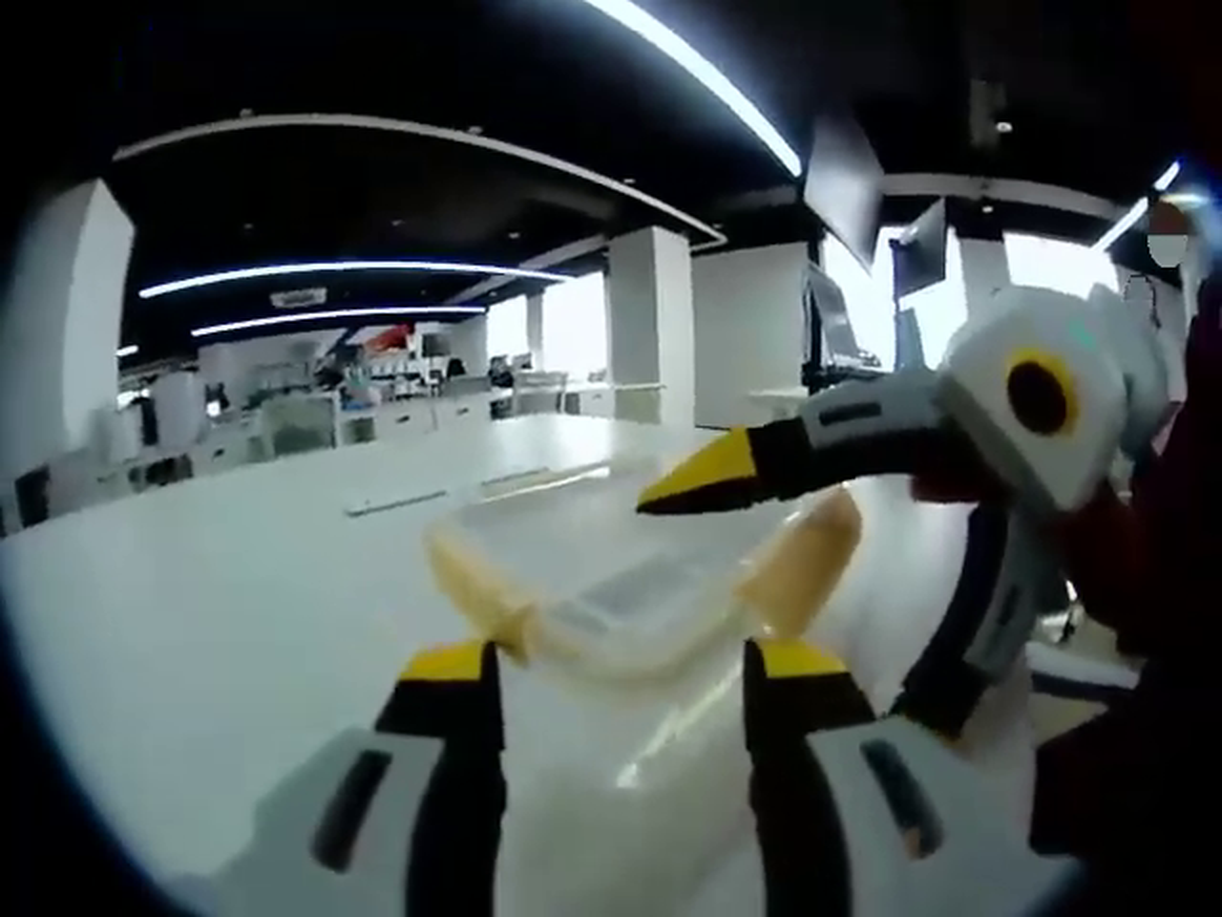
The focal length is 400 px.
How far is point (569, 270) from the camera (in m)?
5.540
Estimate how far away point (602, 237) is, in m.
4.731
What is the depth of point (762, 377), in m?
4.787
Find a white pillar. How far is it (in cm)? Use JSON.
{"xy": [652, 329], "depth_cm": 451.7}
